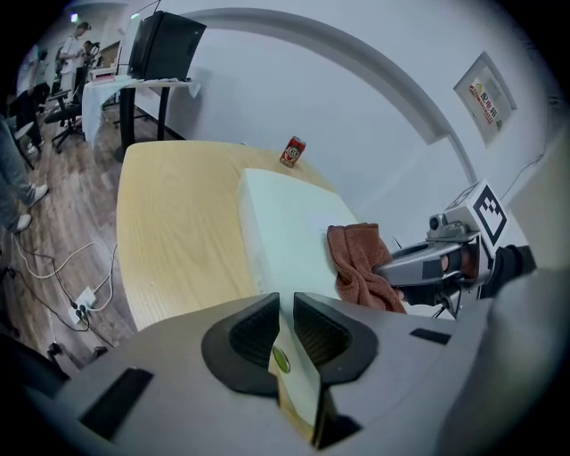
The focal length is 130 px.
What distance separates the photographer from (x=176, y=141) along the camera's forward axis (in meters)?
0.233

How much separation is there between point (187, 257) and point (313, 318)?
0.482 feet

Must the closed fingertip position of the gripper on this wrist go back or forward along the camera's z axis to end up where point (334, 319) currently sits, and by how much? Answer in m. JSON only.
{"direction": "back", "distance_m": 0.046}

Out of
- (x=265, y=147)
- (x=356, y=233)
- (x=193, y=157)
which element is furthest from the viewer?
(x=265, y=147)

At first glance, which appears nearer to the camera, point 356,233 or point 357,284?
point 357,284

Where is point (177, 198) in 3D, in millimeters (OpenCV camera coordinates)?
(-163, -44, 168)

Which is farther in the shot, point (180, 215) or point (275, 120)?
point (275, 120)

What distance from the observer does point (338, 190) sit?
102.7cm

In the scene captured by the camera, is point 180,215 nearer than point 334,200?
Yes

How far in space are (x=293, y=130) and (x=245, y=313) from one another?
1.130m

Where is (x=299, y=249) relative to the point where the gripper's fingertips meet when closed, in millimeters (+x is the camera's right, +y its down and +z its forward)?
(7, -28, 41)

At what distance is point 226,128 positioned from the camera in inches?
39.97

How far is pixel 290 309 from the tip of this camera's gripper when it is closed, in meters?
0.024

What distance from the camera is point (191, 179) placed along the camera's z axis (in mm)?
199

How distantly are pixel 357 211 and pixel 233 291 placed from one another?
3.807 ft

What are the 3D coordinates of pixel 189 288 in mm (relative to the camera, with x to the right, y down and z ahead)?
(-103, 65, 118)

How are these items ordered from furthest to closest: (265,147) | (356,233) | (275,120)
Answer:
(265,147), (275,120), (356,233)

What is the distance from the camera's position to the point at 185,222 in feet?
0.512

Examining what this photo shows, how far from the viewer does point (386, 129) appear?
659 millimetres

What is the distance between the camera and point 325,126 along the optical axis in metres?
0.795

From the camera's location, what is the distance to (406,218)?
92.0 cm

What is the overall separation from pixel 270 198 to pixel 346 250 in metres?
0.115

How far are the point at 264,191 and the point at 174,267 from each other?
0.144 meters

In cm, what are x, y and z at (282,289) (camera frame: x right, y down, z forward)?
(-0.3, 6.1, 12.4)

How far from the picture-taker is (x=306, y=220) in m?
0.182

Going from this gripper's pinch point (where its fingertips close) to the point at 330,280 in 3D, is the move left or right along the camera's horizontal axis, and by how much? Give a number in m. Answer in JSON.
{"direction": "right", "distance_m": 0.044}

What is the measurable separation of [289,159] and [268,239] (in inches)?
13.30
